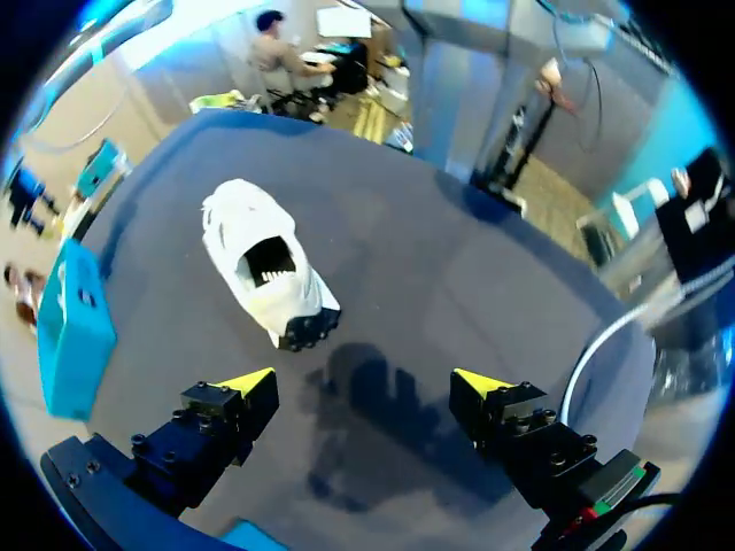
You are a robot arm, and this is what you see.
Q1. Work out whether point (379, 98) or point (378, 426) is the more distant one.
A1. Point (379, 98) is the more distant one.

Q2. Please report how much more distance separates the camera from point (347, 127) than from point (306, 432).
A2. The gap is 144.6 cm.

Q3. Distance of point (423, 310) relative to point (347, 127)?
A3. Around 190.0 cm.

